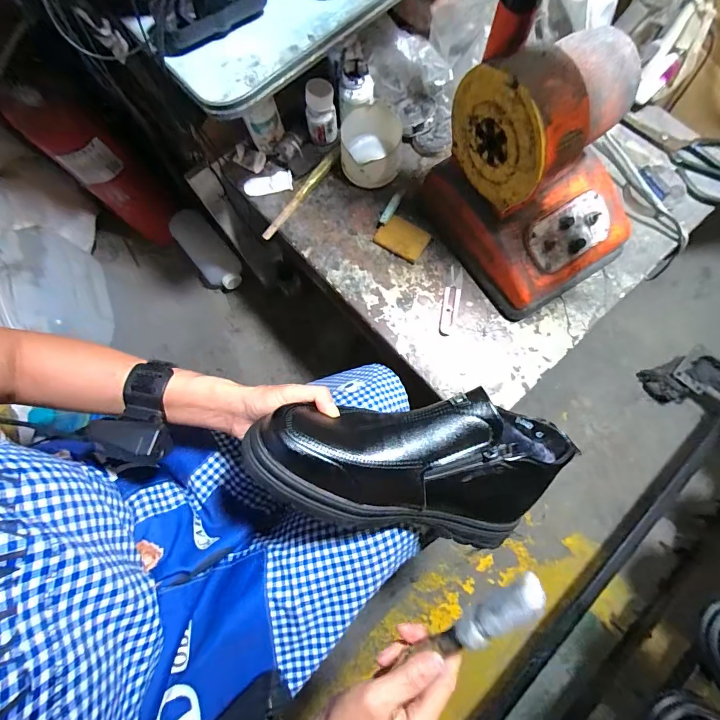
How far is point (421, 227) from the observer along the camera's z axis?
540mm

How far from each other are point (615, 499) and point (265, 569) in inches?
31.29

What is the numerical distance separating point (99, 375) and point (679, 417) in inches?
43.12

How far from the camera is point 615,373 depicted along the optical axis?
86.5 centimetres

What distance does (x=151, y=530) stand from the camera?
1.232 ft

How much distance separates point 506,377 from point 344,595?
317 millimetres

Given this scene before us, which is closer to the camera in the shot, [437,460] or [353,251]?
[437,460]

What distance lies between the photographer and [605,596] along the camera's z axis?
0.802 metres

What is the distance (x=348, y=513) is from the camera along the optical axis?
311mm

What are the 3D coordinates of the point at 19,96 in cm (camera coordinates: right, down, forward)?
(-55.0, -42.8, 59.3)

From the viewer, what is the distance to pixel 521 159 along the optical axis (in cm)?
35.1

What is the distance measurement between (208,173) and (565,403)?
33.75 inches

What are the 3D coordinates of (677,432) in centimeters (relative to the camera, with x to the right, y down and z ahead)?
(72.1, 16.2, 83.1)

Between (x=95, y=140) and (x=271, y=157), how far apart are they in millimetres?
381

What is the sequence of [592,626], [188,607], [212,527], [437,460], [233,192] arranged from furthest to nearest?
[592,626] > [233,192] > [212,527] > [188,607] > [437,460]

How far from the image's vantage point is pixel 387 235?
1.729 feet

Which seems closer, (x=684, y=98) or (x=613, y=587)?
(x=684, y=98)

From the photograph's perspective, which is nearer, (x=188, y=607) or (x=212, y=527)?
(x=188, y=607)

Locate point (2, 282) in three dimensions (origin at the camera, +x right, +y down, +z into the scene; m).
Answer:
(-0.642, -0.140, 0.670)

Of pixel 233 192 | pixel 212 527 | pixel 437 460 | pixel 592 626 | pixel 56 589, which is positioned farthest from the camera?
pixel 592 626

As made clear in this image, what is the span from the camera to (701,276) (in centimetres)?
88.8

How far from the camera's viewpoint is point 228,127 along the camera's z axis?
0.535 meters

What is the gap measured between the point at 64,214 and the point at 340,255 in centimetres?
80.9
